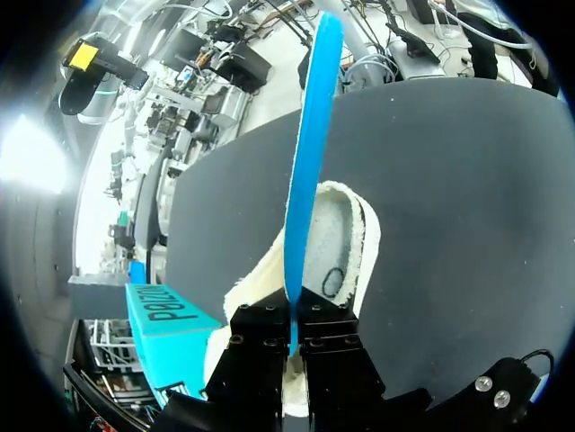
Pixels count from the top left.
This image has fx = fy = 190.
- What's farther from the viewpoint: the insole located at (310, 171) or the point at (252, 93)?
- That would be the point at (252, 93).
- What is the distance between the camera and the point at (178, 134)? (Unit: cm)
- 243.6 cm or so.
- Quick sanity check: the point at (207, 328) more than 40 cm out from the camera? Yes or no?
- No
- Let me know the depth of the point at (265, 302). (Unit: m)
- The depth is 0.092 m.
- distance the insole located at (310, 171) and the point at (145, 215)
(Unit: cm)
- ~146.1 cm
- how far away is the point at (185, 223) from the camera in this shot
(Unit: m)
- Depth: 0.456 m.
